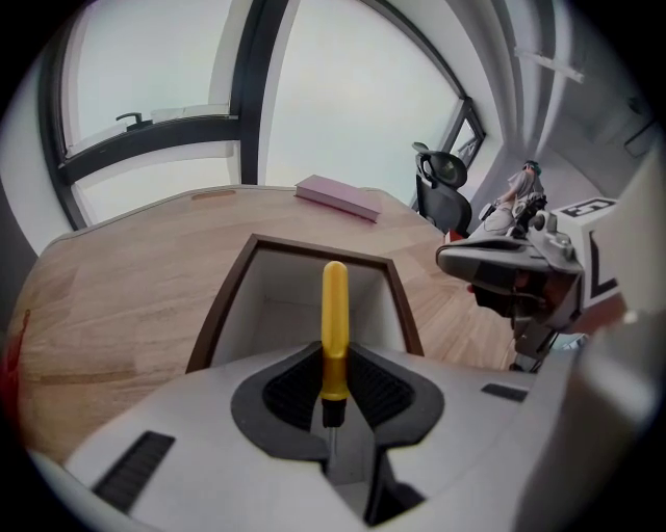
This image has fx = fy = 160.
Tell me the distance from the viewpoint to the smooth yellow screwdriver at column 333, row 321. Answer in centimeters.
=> ~11.1 centimeters
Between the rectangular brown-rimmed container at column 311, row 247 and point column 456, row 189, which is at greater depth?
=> point column 456, row 189
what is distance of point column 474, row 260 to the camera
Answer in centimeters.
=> ~10.8 centimeters
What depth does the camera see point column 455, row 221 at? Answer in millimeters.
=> ~558 millimeters
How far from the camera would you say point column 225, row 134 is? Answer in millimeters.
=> ~438 millimeters
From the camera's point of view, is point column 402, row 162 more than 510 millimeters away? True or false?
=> true
